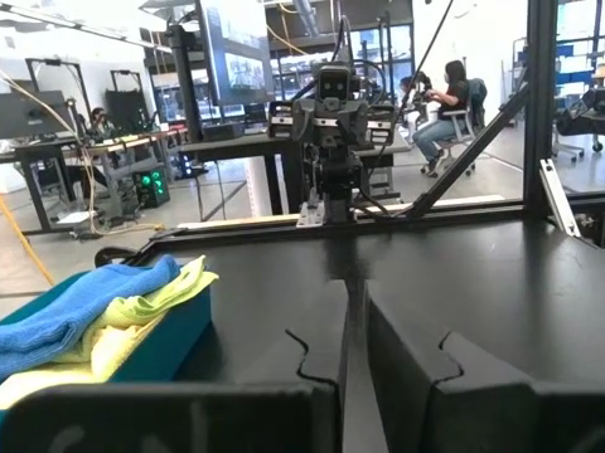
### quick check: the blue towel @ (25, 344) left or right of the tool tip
left

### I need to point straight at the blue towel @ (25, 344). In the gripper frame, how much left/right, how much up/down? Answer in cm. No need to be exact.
left 25, down 15

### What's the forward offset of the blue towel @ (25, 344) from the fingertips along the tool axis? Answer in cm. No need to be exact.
19

